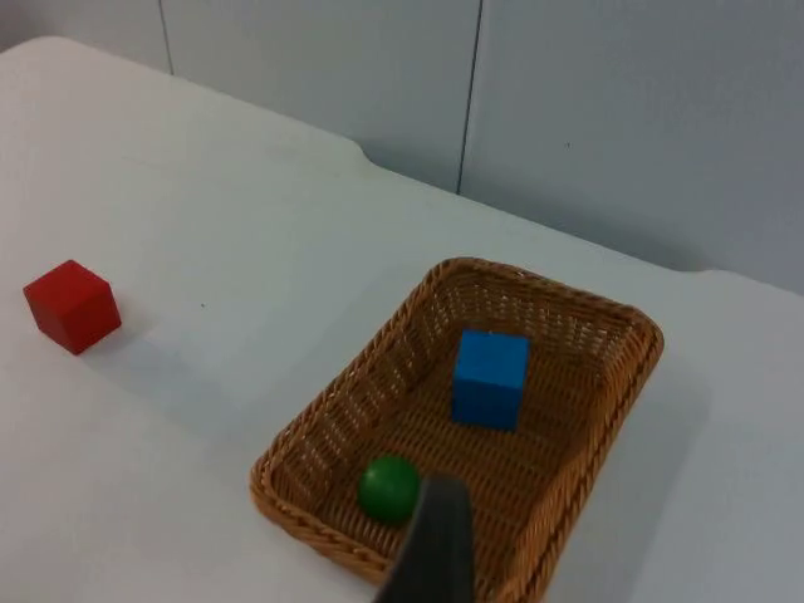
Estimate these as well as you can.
To move the view from the red cube near column 70, row 302 over to the green ball, should the camera pan left or right? Format: JSON
Answer:
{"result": "right"}
Someone told to hand over the right one of the red cube near column 70, row 302 and the green ball, as seen in this photo, gives the red cube near column 70, row 302. Was that wrong? Format: JSON
Answer:
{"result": "yes"}
